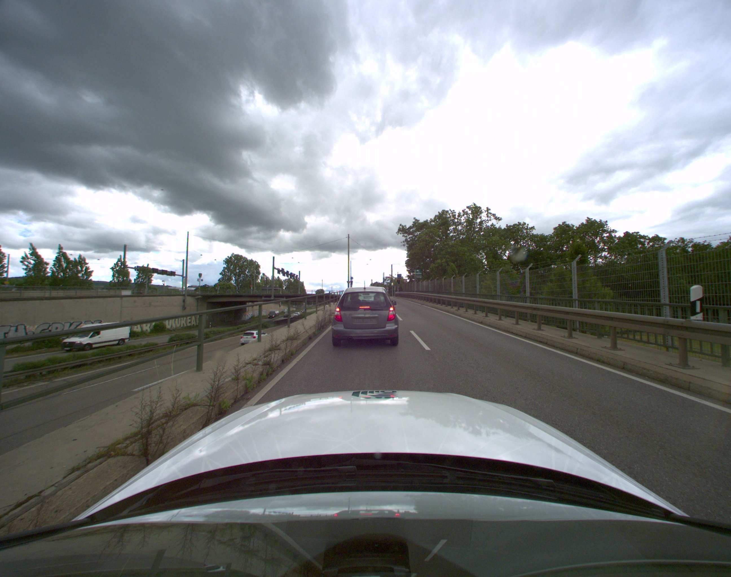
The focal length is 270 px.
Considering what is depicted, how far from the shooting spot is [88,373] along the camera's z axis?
17779 mm

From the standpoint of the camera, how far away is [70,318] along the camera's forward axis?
31.2 meters

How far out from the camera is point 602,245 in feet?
174

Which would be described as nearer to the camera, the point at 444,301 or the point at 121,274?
the point at 444,301

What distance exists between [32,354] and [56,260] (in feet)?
101

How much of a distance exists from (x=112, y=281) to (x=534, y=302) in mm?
65686

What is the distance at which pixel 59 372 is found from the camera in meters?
16.9

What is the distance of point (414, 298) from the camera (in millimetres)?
32537

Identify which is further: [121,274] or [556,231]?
[556,231]

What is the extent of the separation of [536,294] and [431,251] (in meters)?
28.0

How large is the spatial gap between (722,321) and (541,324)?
5044 millimetres

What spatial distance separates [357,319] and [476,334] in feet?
13.5

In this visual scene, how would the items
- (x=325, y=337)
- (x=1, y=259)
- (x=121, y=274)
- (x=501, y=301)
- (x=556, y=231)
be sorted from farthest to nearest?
(x=556, y=231) → (x=121, y=274) → (x=1, y=259) → (x=501, y=301) → (x=325, y=337)

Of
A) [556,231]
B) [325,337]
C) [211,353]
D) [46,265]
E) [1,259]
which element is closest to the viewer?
[325,337]

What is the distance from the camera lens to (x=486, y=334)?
882 centimetres

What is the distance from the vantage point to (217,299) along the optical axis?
5752cm

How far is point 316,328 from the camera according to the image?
9.37 metres

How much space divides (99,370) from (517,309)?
25.6 meters

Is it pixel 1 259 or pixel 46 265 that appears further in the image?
pixel 46 265

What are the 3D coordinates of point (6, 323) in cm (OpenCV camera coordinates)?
(-3423, 334, 2569)

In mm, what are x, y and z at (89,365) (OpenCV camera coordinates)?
(-19246, 5333, 18718)

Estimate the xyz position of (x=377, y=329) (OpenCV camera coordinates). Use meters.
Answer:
(0.17, 1.05, 6.80)

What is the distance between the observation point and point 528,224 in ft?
190
